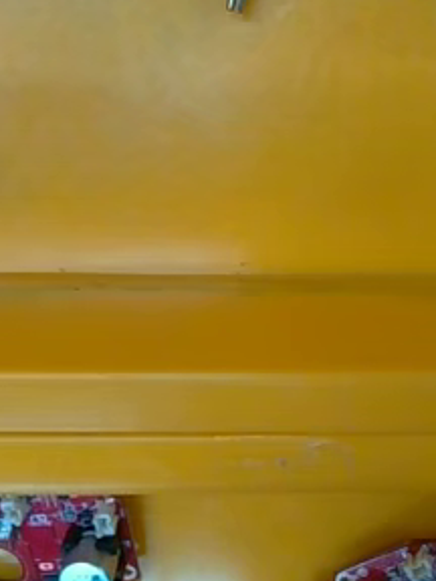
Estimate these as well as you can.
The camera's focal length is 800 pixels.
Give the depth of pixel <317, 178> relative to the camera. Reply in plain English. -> The depth of pixel <317, 178> is 22.3 cm.
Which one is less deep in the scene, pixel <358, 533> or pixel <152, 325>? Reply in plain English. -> For pixel <358, 533> versus pixel <152, 325>, closer to the camera is pixel <152, 325>.
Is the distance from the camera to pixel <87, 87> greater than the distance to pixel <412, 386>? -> Yes
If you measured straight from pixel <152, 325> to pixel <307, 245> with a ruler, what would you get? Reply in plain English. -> distance from pixel <152, 325> to pixel <307, 245> is roughly 5.6 cm
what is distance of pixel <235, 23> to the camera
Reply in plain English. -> In this image, the depth of pixel <235, 23> is roughly 21.5 cm.
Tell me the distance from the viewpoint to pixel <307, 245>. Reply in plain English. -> The z-distance from the camera to pixel <307, 245> is 22.8 cm.
